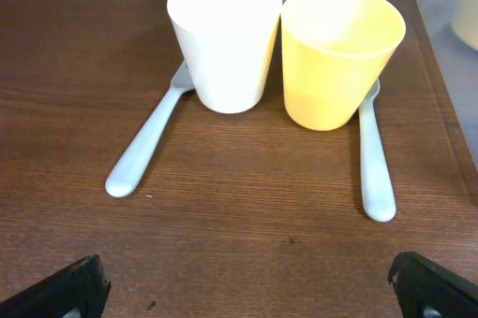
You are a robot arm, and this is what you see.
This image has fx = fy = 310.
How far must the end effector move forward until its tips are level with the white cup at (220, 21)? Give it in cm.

17.1 centimeters.

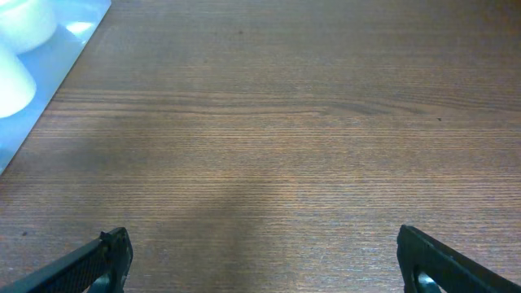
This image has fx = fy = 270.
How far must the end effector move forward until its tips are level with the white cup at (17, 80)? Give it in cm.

16.1 centimeters.

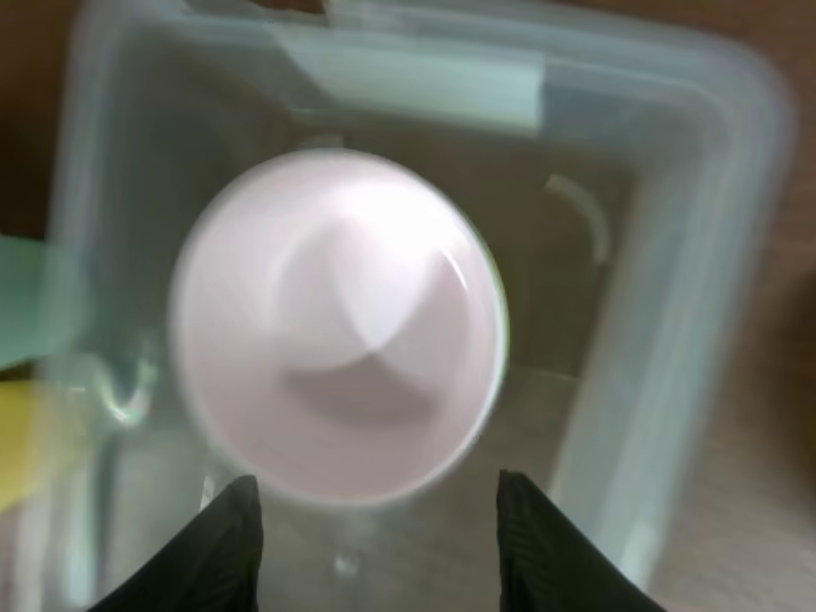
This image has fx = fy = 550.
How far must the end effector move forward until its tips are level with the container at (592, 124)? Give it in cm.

11.0 centimeters.

